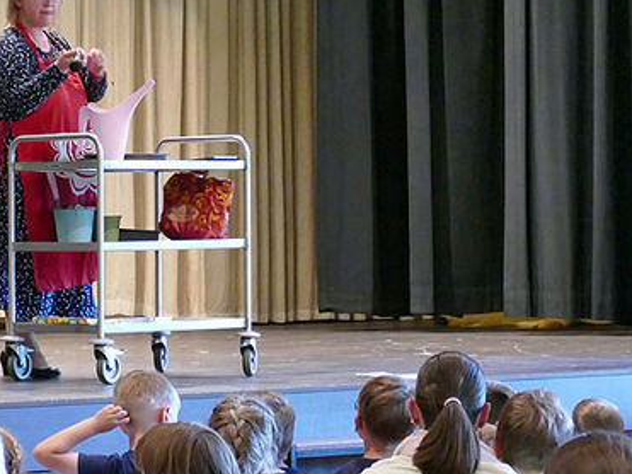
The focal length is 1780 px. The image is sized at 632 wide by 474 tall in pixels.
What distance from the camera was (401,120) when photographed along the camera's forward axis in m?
8.92

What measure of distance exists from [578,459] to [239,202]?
7297mm

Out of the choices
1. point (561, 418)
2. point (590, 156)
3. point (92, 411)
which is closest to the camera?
point (561, 418)

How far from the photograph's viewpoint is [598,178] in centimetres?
805

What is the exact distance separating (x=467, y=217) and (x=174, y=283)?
1607mm

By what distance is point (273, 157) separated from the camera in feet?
30.7

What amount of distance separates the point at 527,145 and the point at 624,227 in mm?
580

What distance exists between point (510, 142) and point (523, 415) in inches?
193

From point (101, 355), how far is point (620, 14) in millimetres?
3627

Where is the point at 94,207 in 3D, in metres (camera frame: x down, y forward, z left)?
(-0.10, 5.84, 0.73)

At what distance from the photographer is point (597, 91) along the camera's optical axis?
8.06 m

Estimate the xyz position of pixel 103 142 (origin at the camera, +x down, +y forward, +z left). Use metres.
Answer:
(-0.30, 5.56, 0.67)

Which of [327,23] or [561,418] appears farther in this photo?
[327,23]

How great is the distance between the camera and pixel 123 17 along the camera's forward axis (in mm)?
8909

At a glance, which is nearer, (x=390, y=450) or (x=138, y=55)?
(x=390, y=450)

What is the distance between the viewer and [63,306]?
5.99 metres

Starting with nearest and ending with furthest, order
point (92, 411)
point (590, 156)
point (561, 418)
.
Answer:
point (561, 418) < point (92, 411) < point (590, 156)

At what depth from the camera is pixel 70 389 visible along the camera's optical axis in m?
5.42

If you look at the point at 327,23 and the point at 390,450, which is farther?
the point at 327,23

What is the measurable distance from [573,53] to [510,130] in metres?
0.45

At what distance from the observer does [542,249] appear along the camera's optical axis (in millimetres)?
8190

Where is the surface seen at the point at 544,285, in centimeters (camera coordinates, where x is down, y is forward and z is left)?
(22, 822, -103)

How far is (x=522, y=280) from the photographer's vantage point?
8303 millimetres
